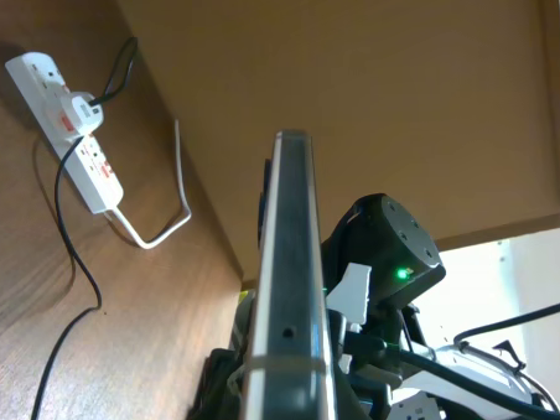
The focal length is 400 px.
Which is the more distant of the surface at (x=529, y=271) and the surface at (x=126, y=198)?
surface at (x=529, y=271)
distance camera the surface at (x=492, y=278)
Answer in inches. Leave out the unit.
121.3
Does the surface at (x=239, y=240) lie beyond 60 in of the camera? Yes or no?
no
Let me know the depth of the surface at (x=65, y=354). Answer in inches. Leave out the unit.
17.0
